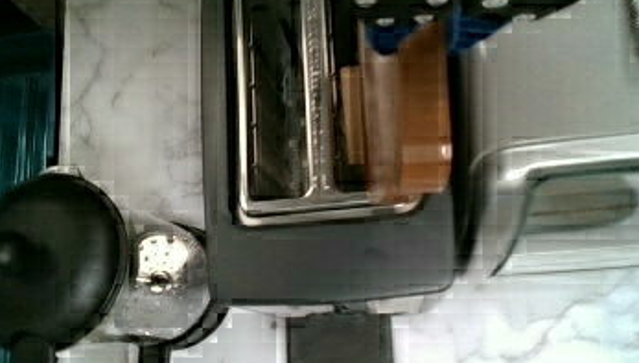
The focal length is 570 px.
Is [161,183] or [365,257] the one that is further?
[161,183]

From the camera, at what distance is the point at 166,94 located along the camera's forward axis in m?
0.543

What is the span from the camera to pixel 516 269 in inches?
14.84

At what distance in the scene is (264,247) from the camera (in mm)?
298

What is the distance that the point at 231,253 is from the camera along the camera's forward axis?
0.985 ft

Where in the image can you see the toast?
[406, 113]

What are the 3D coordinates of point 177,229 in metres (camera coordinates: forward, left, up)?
(0.424, 0.106, -0.036)

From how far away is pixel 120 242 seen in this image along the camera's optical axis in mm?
303

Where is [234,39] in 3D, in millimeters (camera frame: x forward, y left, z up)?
(336, 50, 84)

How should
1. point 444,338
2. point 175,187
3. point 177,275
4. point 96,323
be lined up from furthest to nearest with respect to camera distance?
point 175,187 > point 444,338 > point 177,275 > point 96,323

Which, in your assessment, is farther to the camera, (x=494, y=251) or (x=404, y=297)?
(x=494, y=251)

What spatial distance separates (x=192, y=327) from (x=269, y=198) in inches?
6.57

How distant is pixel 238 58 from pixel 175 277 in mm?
154

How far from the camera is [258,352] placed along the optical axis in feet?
1.529

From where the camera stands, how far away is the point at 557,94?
0.264 meters

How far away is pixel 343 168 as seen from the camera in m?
0.311

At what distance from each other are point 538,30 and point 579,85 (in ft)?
0.108

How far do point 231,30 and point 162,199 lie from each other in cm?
22.7
